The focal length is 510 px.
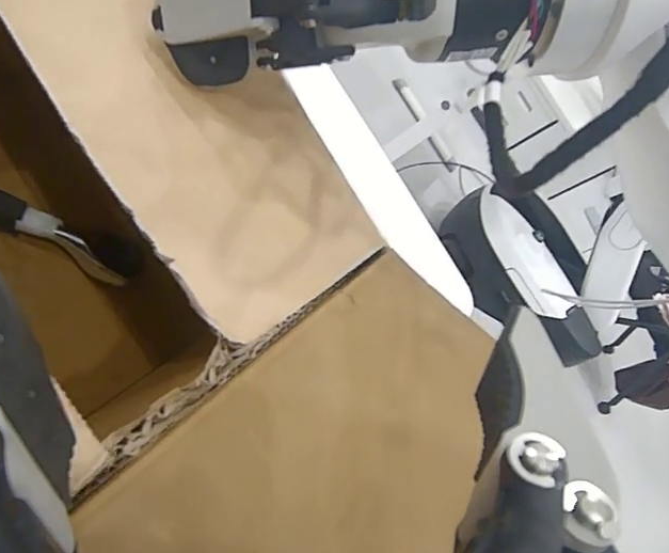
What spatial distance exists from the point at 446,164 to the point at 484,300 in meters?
0.792

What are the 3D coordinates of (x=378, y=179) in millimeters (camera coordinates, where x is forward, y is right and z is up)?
(635, 52, 117)

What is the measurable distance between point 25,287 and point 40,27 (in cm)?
15.7

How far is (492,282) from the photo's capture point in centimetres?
184.9

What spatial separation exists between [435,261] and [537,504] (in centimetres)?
59.4

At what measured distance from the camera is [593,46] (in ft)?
0.714

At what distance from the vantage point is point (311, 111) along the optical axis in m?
0.586

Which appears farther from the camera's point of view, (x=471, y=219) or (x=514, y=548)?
(x=471, y=219)

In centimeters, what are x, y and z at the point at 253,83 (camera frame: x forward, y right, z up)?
(25.1, -4.0, 9.6)

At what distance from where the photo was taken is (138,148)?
0.190 m

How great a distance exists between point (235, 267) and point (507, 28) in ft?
0.467

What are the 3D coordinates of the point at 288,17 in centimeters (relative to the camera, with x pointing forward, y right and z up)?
(19.6, -1.7, 10.0)

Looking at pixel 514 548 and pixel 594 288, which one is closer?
pixel 514 548

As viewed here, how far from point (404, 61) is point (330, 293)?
2649 millimetres

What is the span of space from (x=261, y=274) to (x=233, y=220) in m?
0.026

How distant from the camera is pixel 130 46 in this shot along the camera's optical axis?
20.7cm

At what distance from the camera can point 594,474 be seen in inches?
3.34

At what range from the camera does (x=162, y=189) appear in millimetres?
190

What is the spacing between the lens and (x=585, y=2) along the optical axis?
20.2 cm

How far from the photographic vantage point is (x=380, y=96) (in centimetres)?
228.9
